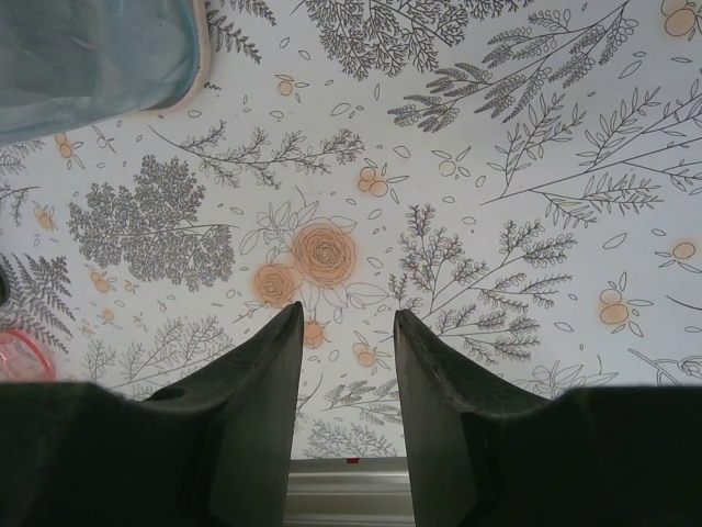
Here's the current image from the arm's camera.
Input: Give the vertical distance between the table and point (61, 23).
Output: approx. 97 mm
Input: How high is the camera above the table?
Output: approx. 223 mm
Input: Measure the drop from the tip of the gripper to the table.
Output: approx. 97 mm
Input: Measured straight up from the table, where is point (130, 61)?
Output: approx. 63 mm
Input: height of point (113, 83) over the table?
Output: approx. 72 mm
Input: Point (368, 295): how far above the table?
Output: approx. 0 mm
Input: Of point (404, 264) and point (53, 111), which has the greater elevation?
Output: point (53, 111)
